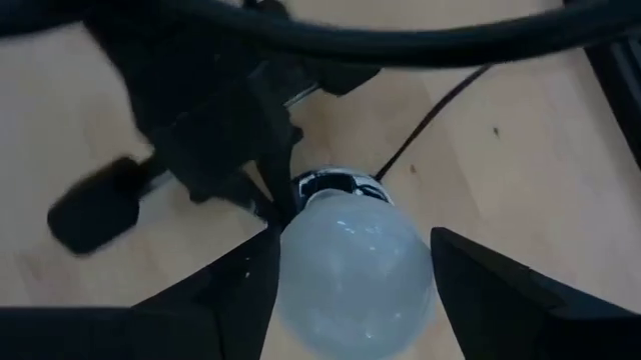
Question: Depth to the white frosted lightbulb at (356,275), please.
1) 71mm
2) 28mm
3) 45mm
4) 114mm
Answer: 4

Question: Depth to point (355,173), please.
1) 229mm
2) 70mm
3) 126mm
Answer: 1

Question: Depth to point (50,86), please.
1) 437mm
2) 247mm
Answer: 2

